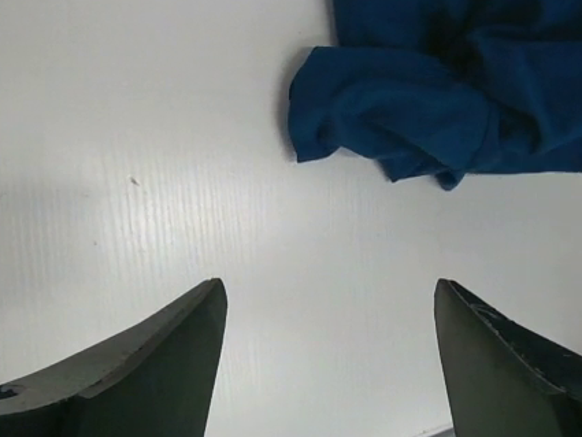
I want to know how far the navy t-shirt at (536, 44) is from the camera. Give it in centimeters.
It's 42.1 centimetres away.

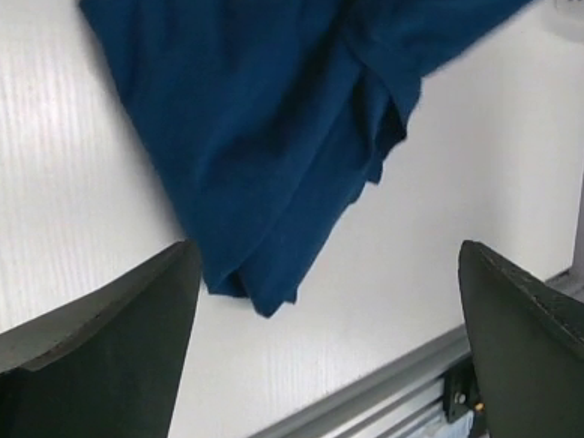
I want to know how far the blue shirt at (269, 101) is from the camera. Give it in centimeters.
It's 38.4 centimetres away.

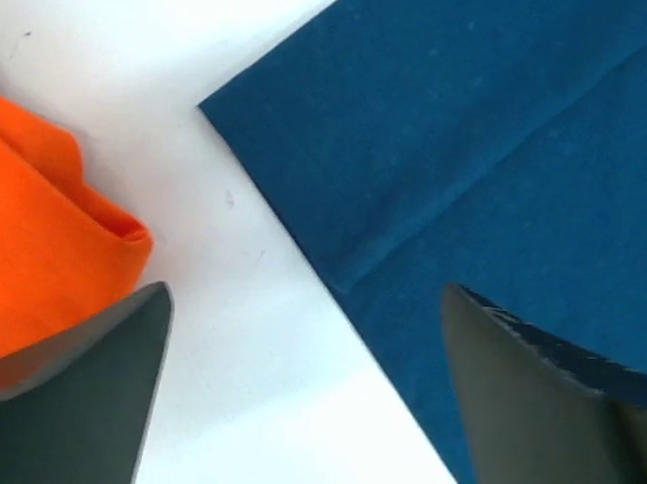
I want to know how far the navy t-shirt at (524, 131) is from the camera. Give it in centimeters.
It's 21.7 centimetres away.

